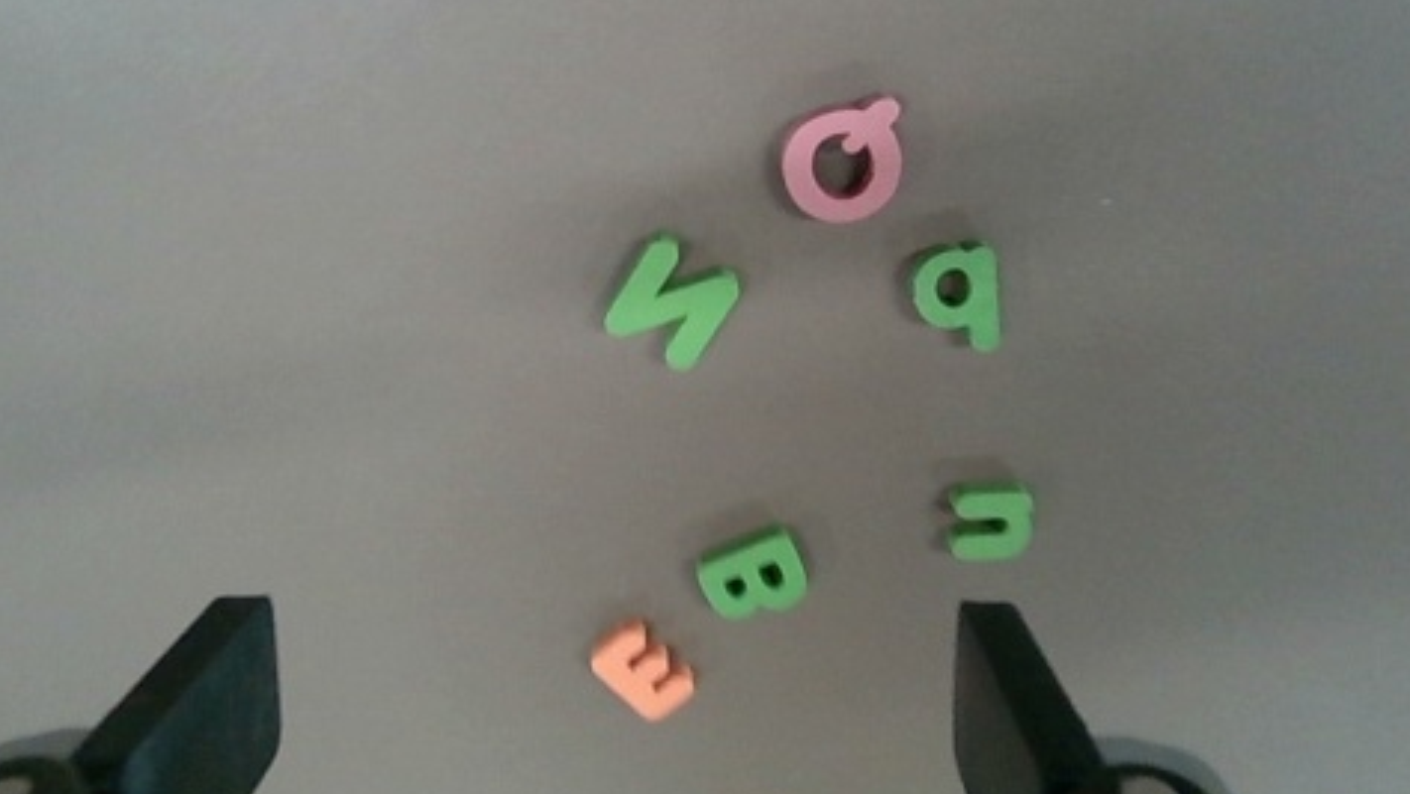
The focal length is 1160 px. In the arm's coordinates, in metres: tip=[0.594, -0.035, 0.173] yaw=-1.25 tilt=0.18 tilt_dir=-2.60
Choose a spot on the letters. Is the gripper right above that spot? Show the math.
Letters: pixel (676, 301)
Spot straight below the gripper: (627, 292)
Gap right in the picture ≈ 0.014 m
Gap up in the picture ≈ -0.003 m
Picture right, in the arm's axes = (cos(yaw), sin(yaw)) = (cos(-1.25), sin(-1.25)) = (0.315, -0.949)
Picture up, in the arm's axes = (-sin(yaw), cos(yaw)) = (0.949, 0.315)
Move = gap right * picture right + gap up * picture up = 0.014 * (0.315, -0.949) + (-0.003) * (0.949, 0.315) = (0.002, -0.014) m
New position = tip + move = (0.594, -0.035) + (0.002, -0.014) = (0.596, -0.049) m
Length of the move = sqrt(0.002^2 + (-0.014)^2) = 0.014 m
Lined up (within 0.02 m)? 0.014 < 0.02, so yes
